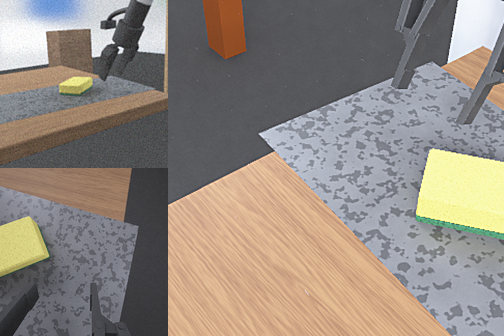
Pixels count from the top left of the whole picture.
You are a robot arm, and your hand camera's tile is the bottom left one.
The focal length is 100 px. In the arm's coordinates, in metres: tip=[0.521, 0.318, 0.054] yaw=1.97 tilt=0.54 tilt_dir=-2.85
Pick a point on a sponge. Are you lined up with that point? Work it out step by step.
Sponge: at (8, 249)
Going straight down, the gripper lands at: (68, 285)
Offset right in the picture ≈ -0.075 m
Offset up in the picture ≈ 0.050 m
Picture right, in the arm's axes = (cos(yaw), sin(yaw)) = (cos(1.97), sin(1.97)) = (-0.389, 0.921)
Picture up, in the arm's axes = (-sin(yaw), cos(yaw)) = (-0.921, -0.389)
Move = offset right * picture right + offset up * picture up = -0.075 * (-0.389, 0.921) + 0.050 * (-0.921, -0.389) = (-0.017, -0.089) m
New position = tip + move = (0.521, 0.318) + (-0.017, -0.089) = (0.504, 0.229) m
Length of the move = sqrt((-0.017)^2 + (-0.089)^2) = 0.091 m
Lined up (within 0.02 m)? 0.091 >= 0.02, so no
